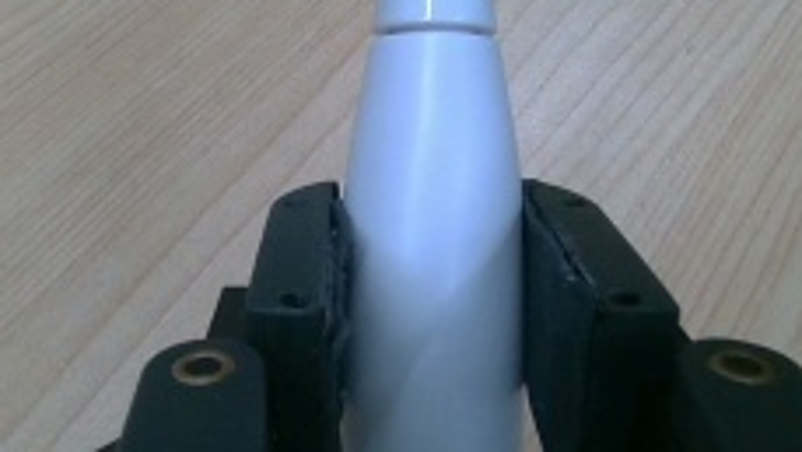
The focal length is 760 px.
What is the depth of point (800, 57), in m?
0.198
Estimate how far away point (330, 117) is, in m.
0.204
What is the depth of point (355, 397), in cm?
9.5
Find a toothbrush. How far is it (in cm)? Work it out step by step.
Location: (432, 187)
Edges: (344, 202), (519, 205)
Size in pixels = √((519 - 344)² + (205 - 202)²) = 175 px
Actual size ≈ 2.2 cm
Distance = focal length × actual size / size in pixels = 760 × 2.2 / 175 = 9.6 cm
